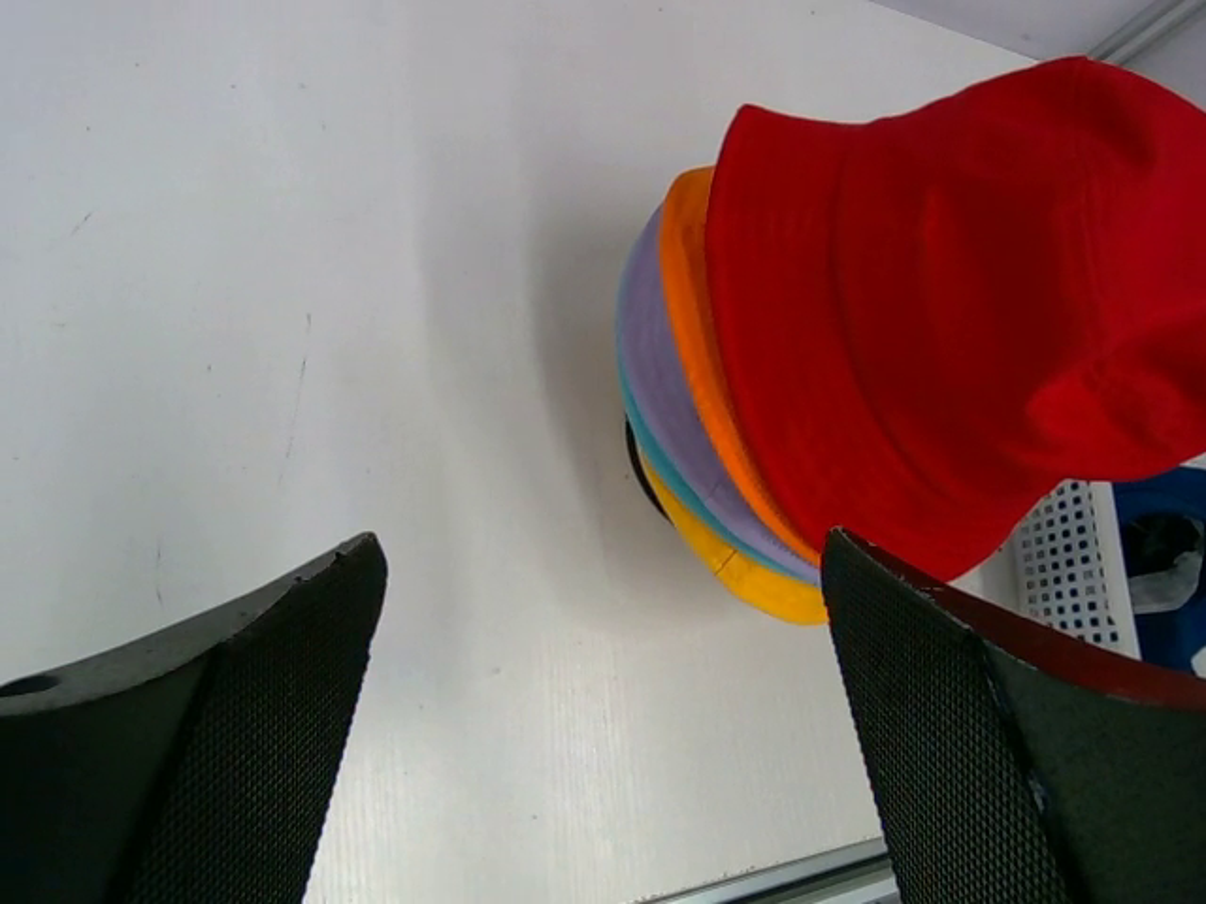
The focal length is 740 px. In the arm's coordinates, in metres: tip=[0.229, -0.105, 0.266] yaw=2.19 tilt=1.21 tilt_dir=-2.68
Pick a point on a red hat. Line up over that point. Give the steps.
Red hat: pixel (956, 283)
Where the gripper would land: (407, 632)
Error right in the picture ≈ 0.140 m
Error up in the picture ≈ 0.102 m
Picture right, in the arm's axes = (cos(yaw), sin(yaw)) = (cos(2.19), sin(2.19)) = (-0.580, 0.814)
Picture up, in the arm's axes = (-sin(yaw), cos(yaw)) = (-0.814, -0.580)
Move = error right · picture right + error up · picture up = 0.140 · (-0.580, 0.814) + 0.102 · (-0.814, -0.580) = (-0.164, 0.055) m
Target = tip + move = (0.229, -0.105) + (-0.164, 0.055) = (0.065, -0.050) m
Distance to move = √((-0.164)² + 0.055²) = 0.173 m
Lined up before the move (within 0.02 m)? 0.173 ≥ 0.02, so no
